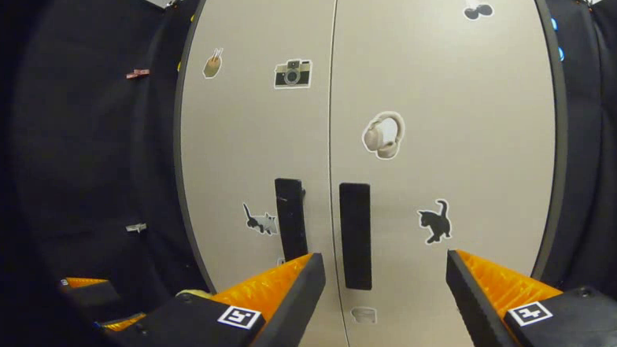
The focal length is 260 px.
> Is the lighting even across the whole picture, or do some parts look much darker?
It is uneven, with a well-lit center and much darker sides.
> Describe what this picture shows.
A gripper with black and orange fingers faces a pale two-door cabinet with black handles and several stickers, with dark fabric on either side.
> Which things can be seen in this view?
Cabinet doors, black handles, stickers, gripper fingers, square markers, dark fabric
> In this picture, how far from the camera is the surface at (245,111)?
0.335 meters
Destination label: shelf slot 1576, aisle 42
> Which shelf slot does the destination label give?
The label gives shelf slot 1576.
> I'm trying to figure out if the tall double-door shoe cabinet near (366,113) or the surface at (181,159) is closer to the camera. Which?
The tall double-door shoe cabinet near (366,113)
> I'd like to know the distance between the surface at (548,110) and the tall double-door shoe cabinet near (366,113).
0.213 meters
